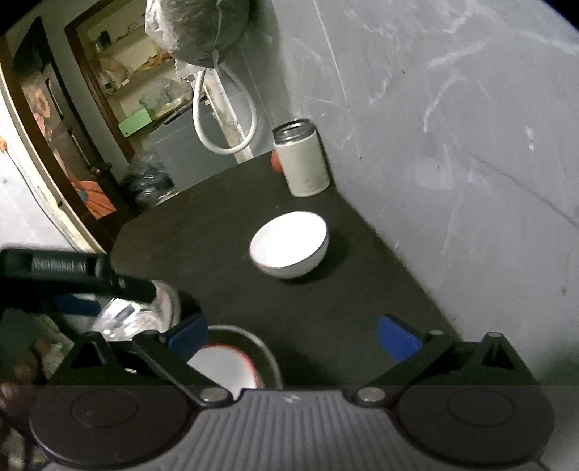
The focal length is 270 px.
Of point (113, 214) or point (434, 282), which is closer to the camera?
point (434, 282)

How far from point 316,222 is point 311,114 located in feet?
0.574

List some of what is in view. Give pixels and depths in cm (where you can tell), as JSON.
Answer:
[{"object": "steel plate", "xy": [145, 315]}, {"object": "steel-rimmed plate", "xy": [268, 355], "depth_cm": 17.5}]

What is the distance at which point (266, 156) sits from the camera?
0.597 meters

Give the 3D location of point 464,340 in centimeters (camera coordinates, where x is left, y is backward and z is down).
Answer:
(-14.5, -18.6, 7.7)

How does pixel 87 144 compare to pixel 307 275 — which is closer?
pixel 307 275

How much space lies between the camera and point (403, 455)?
0.112ft

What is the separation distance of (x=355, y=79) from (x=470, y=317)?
8.37 inches

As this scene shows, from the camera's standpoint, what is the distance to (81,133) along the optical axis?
1076mm

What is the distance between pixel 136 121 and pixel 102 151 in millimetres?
381

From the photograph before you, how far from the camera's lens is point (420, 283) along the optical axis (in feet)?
0.771

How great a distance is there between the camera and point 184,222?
483 mm

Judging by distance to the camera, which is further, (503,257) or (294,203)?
(294,203)

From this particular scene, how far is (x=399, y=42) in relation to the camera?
0.112 meters

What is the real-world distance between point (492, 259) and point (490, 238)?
0.045 feet

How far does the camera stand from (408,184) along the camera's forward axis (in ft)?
0.639

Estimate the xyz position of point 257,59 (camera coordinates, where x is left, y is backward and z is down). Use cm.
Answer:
(7.8, -47.0, -41.0)

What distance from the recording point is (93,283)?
0.121 metres
